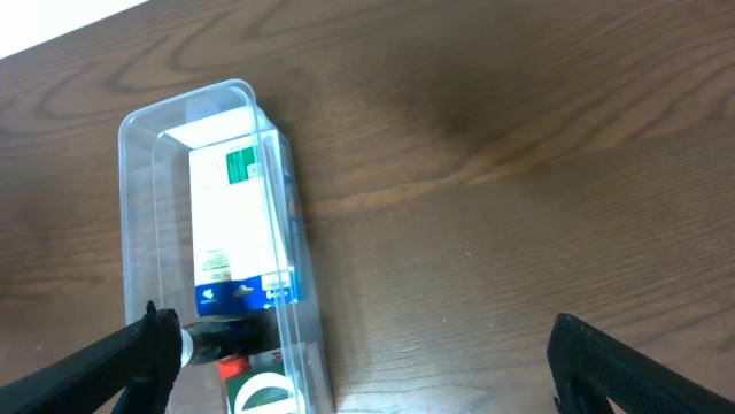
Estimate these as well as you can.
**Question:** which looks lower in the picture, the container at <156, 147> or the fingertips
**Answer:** the fingertips

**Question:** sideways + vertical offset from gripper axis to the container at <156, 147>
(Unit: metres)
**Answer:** 0.201m left; 0.026m down

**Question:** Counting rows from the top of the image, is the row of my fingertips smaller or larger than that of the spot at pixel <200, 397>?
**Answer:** smaller

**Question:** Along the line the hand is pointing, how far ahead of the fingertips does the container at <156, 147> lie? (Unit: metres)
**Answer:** 0.273m

